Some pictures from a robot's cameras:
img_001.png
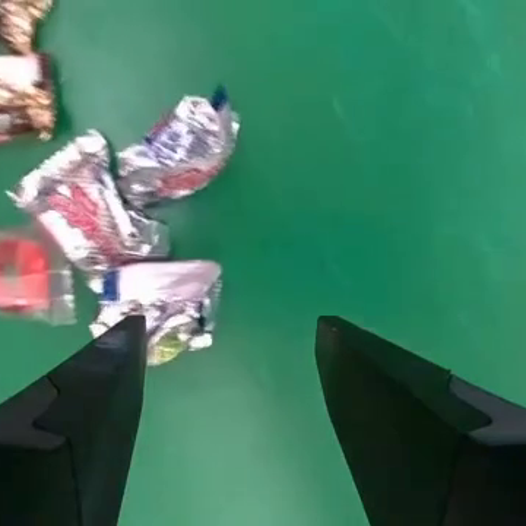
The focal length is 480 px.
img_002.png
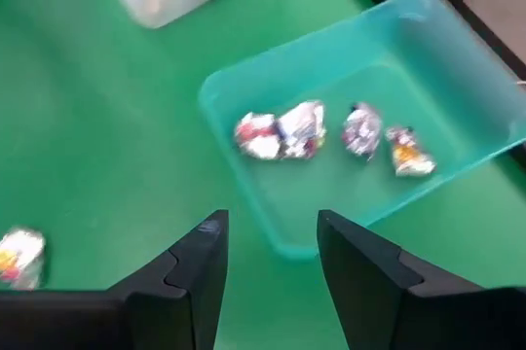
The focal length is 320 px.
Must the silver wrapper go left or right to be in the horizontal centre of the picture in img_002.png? left
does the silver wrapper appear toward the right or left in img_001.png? left
